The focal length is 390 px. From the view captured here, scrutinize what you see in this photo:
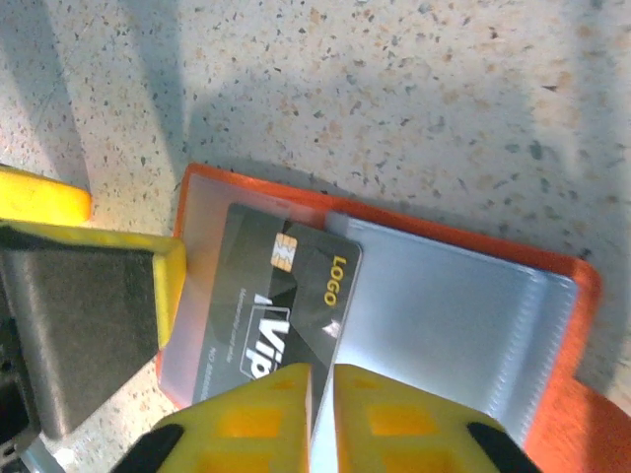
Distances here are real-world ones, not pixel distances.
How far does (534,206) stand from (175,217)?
5.22 inches

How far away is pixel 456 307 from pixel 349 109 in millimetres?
70

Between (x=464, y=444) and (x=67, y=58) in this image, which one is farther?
(x=67, y=58)

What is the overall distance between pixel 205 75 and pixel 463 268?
12.2 cm

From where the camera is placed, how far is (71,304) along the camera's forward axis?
0.320 ft

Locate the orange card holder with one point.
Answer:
(552,297)

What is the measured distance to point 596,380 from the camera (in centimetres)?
9.8

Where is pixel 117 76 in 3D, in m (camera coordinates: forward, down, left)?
(0.179, -0.077, 0.093)

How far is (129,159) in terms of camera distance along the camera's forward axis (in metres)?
0.179

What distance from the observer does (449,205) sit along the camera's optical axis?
0.369ft

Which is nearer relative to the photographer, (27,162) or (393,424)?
(393,424)

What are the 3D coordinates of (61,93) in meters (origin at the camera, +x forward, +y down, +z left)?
(0.202, -0.078, 0.135)

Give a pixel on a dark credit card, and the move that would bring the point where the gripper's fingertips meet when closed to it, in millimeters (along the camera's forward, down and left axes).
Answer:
[281, 297], offset (36, -16, 13)

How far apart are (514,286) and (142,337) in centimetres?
10.9

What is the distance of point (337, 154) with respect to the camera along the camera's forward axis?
0.421 feet

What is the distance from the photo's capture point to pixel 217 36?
0.490 ft

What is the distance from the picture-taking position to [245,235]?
13.7cm

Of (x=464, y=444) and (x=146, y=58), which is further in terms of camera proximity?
(x=146, y=58)

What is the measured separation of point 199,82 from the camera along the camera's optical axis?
6.12 inches
